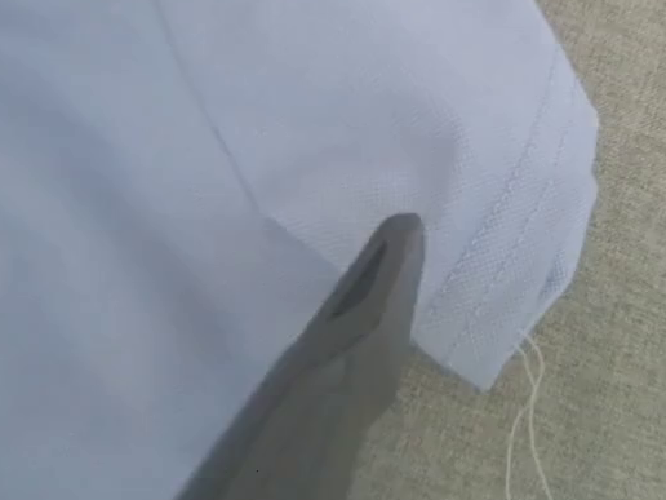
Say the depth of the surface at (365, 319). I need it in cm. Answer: Estimated at 8.9 centimeters.
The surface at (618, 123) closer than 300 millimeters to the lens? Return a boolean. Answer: True
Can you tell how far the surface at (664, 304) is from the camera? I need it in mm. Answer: 135 millimeters or so.
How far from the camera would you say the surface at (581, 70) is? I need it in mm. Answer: It's roughly 141 millimeters from the lens.
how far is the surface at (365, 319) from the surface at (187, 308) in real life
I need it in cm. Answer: It's about 5.7 centimeters.
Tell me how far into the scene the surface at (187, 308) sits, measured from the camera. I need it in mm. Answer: It's about 137 millimeters away.
